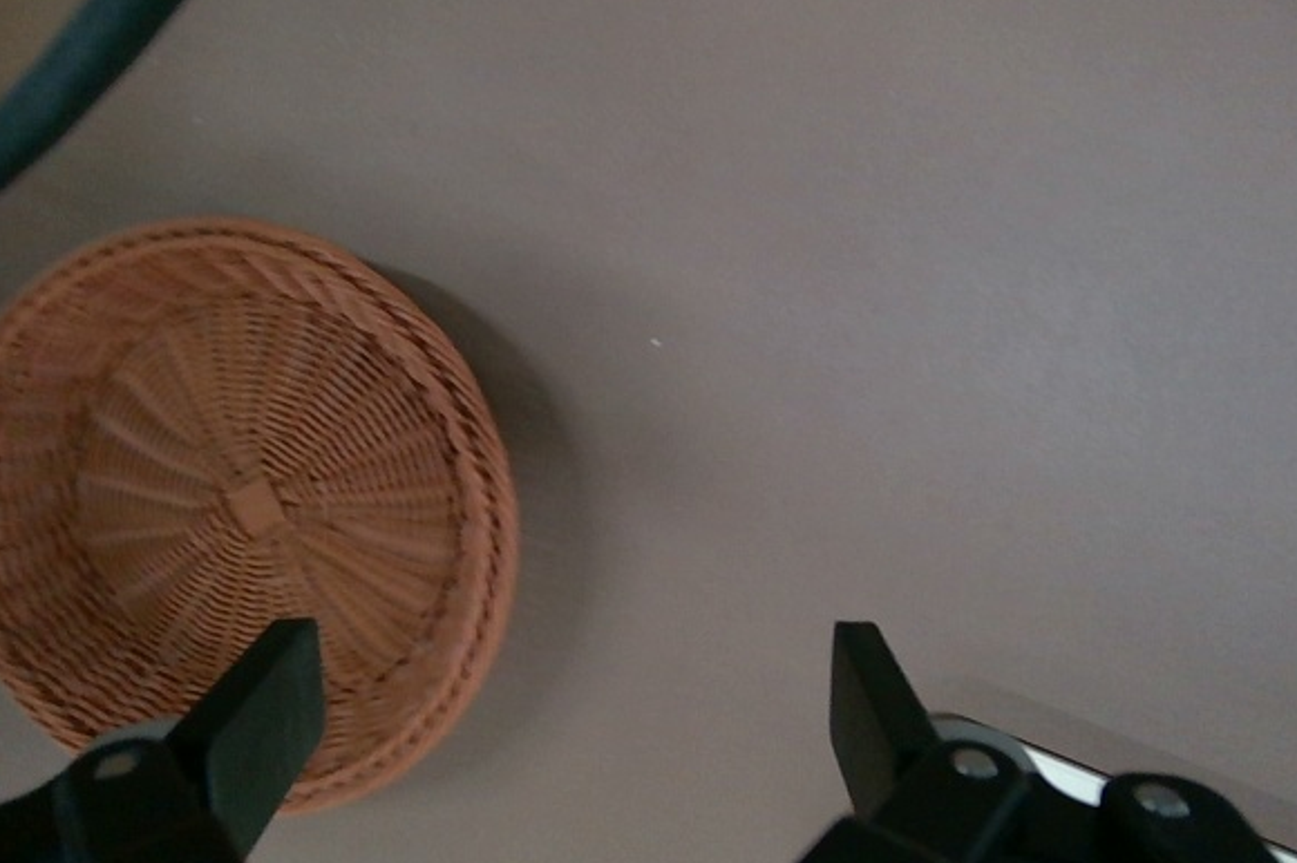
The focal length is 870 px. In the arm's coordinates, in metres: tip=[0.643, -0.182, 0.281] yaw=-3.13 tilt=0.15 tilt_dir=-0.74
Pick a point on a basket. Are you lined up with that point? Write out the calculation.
Basket: at (220, 501)
Spot straight below the gripper: (681, 422)
Offset right in the image ≈ -0.242 m
Offset up in the image ≈ -0.042 m
Image right, in the arm's axes = (cos(yaw), sin(yaw)) = (cos(-3.13), sin(-3.13)) = (-1.000, -0.012)
Image up, in the arm's axes = (-sin(yaw), cos(yaw)) = (0.012, -1.000)
Move = offset right × image right + offset up × image up = -0.242 × (-1.000, -0.012) + (-0.042) × (0.012, -1.000) = (0.241, 0.045) m
Goal = tip + move = (0.643, -0.182) + (0.241, 0.045) = (0.884, -0.137) m
Distance to move = √(0.241² + 0.045²) = 0.245 m
Lined up (within 0.02 m)? 0.245 ≥ 0.02, so no
